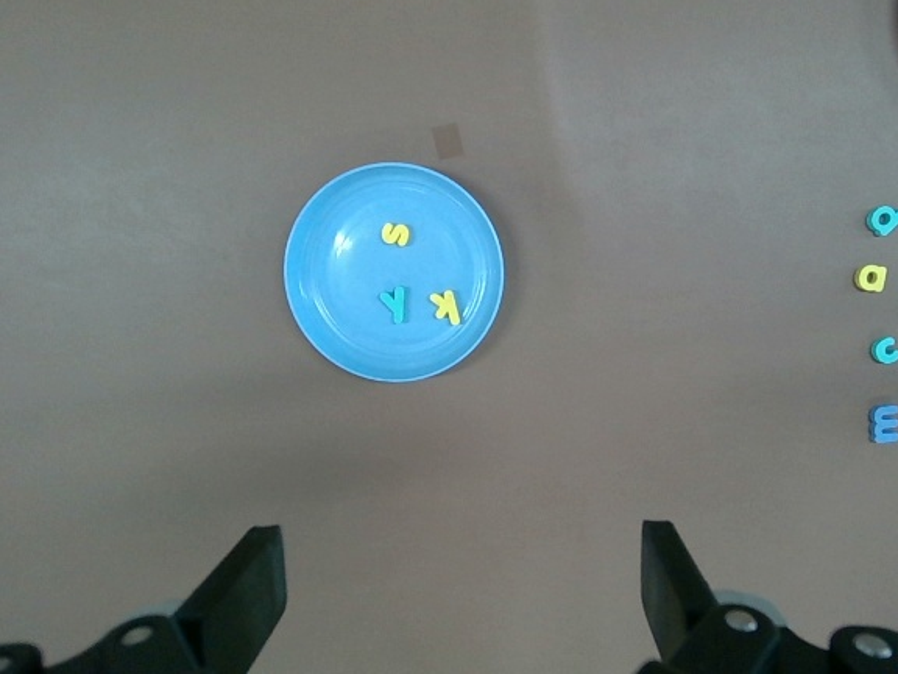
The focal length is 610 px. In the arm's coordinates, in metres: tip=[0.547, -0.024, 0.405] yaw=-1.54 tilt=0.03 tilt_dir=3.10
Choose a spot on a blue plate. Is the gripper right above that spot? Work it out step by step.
Blue plate: pixel (348, 259)
Spot straight below the gripper: (493, 323)
Gap right in the image ≈ -0.134 m
Gap up in the image ≈ 0.061 m
Image right, in the arm's axes = (cos(yaw), sin(yaw)) = (cos(-1.54), sin(-1.54)) = (0.031, -1.000)
Image up, in the arm's axes = (-sin(yaw), cos(yaw)) = (1.000, 0.031)
Move = gap right × image right + gap up × image up = -0.134 × (0.031, -1.000) + 0.061 × (1.000, 0.031) = (0.057, 0.136) m
Target = tip + move = (0.547, -0.024) + (0.057, 0.136) = (0.604, 0.112) m
Distance to move = √(0.057² + 0.136²) = 0.147 m
Lined up (within 0.02 m)? 0.147 ≥ 0.02, so no
